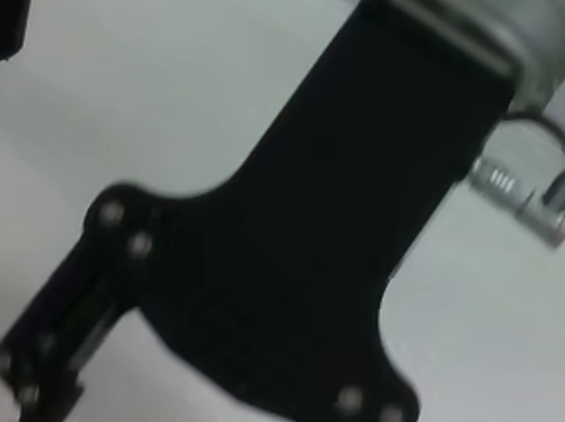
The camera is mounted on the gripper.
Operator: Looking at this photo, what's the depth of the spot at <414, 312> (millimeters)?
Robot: 532 mm
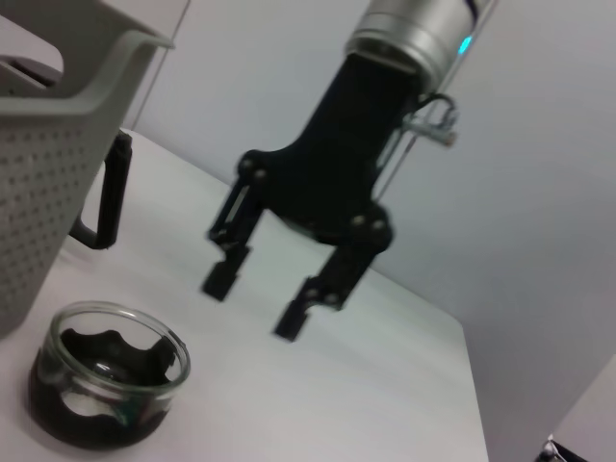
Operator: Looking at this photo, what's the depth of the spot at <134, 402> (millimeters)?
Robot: 285 mm
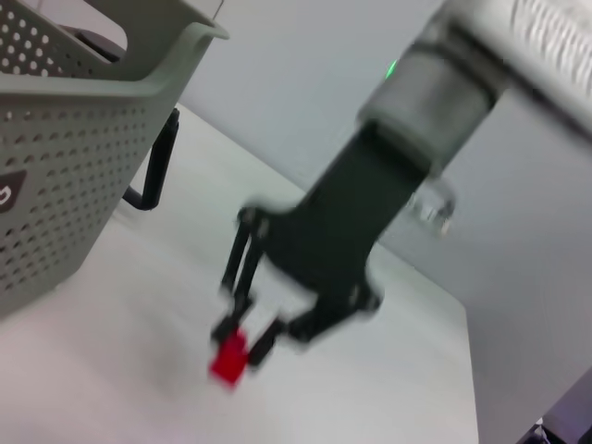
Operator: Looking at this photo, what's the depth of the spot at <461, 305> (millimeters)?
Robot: 869 mm
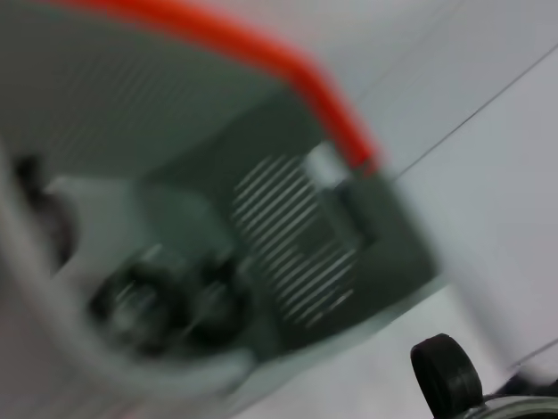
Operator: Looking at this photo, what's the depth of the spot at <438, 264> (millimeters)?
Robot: 472 mm
